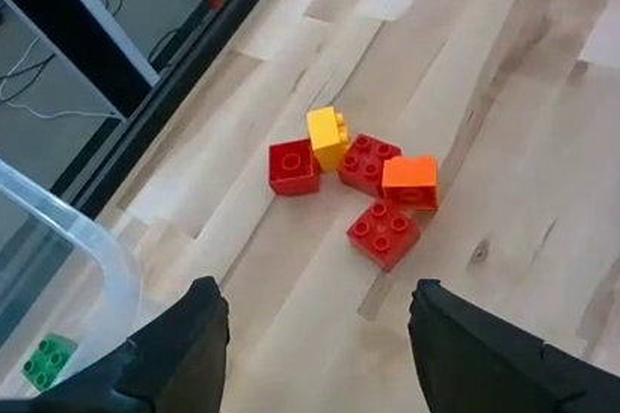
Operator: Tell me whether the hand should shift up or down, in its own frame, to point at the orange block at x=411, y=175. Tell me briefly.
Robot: Shift down.
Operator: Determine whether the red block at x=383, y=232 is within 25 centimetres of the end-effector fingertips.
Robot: yes
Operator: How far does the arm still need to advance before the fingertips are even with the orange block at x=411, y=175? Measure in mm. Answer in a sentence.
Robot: The axial distance from the jaws to the orange block at x=411, y=175 is 188 millimetres.
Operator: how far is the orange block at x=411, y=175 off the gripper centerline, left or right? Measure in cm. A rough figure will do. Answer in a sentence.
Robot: Relative to the jaws, the side-to-side position of the orange block at x=411, y=175 is 7 centimetres right.
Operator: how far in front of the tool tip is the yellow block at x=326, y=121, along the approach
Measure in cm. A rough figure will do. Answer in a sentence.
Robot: Moving straight along its axis, the tool tip reaches the level of the yellow block at x=326, y=121 after 24 centimetres.
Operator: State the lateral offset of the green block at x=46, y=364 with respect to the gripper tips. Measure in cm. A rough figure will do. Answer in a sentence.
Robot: The lateral move that lines the hand up with the green block at x=46, y=364 is 17 centimetres left.
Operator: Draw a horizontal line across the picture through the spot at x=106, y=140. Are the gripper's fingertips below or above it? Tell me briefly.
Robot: The gripper's fingertips appear below the spot at x=106, y=140 in the picture.
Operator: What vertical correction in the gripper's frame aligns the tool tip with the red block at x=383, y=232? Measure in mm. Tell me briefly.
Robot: It's 56 millimetres down.
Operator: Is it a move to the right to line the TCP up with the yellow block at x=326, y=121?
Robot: yes
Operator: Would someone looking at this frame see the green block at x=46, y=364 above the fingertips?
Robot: No.
